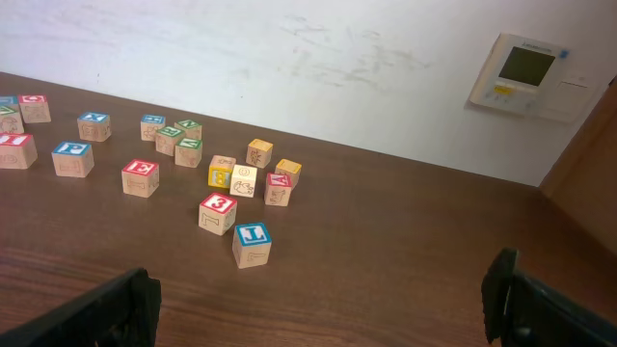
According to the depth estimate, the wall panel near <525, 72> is 55 cm from the camera.
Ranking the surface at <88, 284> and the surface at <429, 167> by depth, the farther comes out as the surface at <429, 167>.
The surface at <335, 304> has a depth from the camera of 30 cm.
